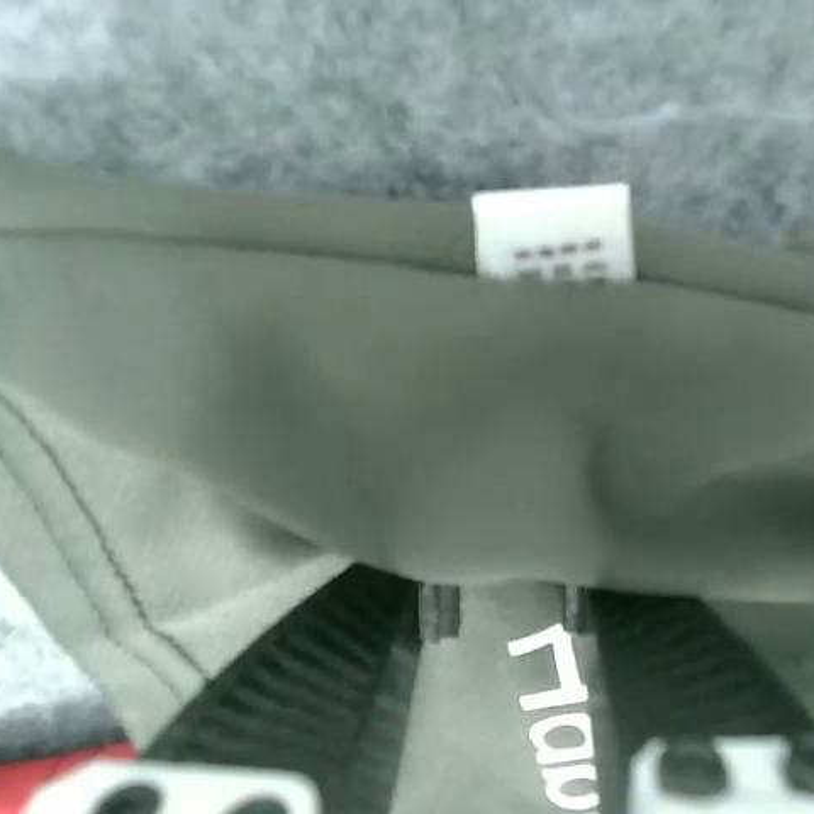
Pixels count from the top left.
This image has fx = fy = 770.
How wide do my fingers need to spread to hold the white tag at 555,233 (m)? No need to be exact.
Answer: roughly 0.01 meters
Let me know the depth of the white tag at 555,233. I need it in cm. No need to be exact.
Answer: roughly 9 centimeters
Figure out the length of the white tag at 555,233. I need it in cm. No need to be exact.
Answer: roughly 2 centimeters
